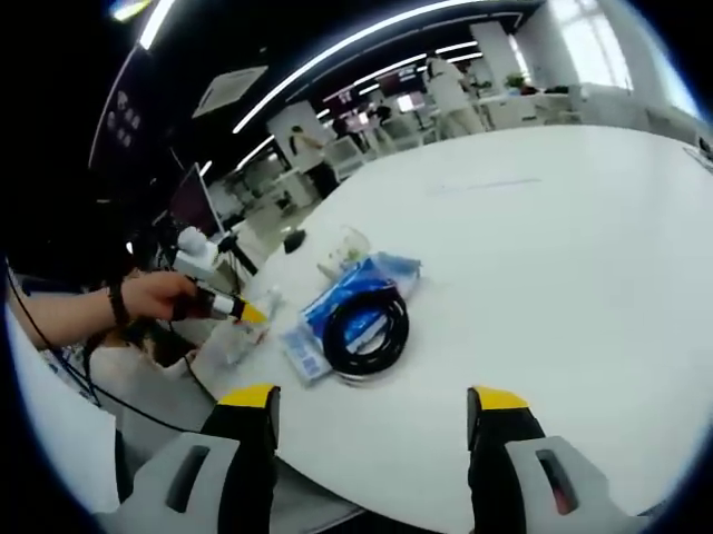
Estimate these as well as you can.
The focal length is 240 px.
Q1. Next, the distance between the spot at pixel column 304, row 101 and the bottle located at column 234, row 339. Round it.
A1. 482 centimetres

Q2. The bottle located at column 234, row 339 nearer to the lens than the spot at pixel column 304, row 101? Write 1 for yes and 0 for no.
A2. 1

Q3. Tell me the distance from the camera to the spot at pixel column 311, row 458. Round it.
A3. 19 centimetres

